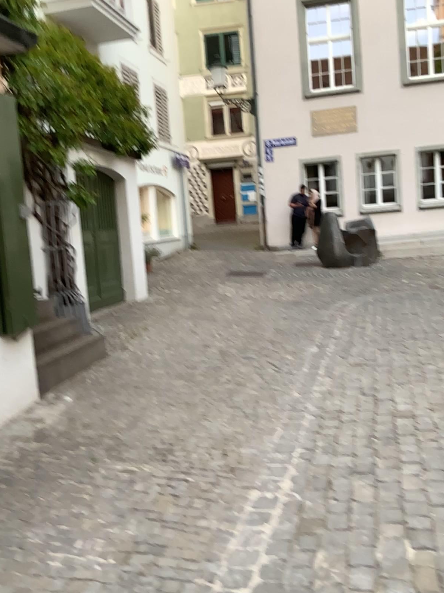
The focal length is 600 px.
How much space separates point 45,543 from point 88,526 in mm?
206

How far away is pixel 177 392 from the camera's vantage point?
4.69m

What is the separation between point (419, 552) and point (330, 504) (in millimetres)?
537

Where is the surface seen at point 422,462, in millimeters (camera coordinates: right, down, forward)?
(1106, 913, 3308)

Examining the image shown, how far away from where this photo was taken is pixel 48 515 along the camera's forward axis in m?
2.95

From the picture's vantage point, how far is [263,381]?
4930 mm

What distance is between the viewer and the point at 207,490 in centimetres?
317

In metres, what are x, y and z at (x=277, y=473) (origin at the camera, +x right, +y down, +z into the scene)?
(0.31, 0.98, 3.32)

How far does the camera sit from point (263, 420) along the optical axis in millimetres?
4109

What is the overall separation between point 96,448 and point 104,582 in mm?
1325

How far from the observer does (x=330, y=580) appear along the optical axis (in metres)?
2.35

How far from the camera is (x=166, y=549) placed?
2.65m

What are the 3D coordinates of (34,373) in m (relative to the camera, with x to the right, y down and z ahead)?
(-1.45, 0.59, 4.63)

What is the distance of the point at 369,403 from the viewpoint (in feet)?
14.0

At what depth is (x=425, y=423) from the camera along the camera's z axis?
3837 millimetres
